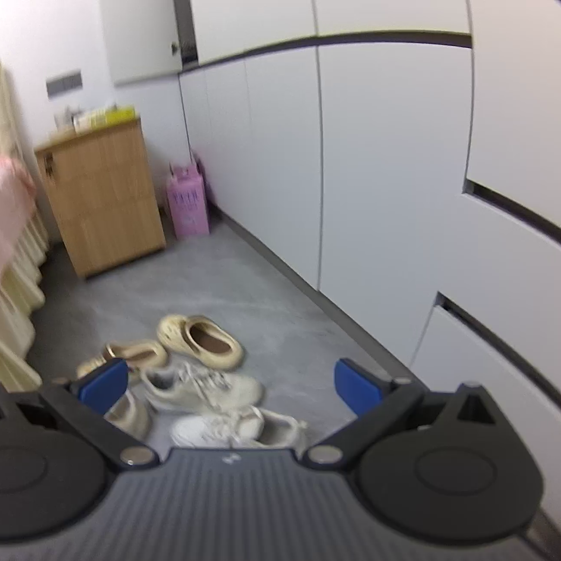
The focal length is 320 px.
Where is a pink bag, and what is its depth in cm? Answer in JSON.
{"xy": [189, 207], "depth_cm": 137.8}
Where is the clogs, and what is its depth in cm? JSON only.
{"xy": [202, 341], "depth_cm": 85.8}
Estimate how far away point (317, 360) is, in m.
0.82
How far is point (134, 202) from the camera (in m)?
1.16
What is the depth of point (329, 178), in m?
0.68
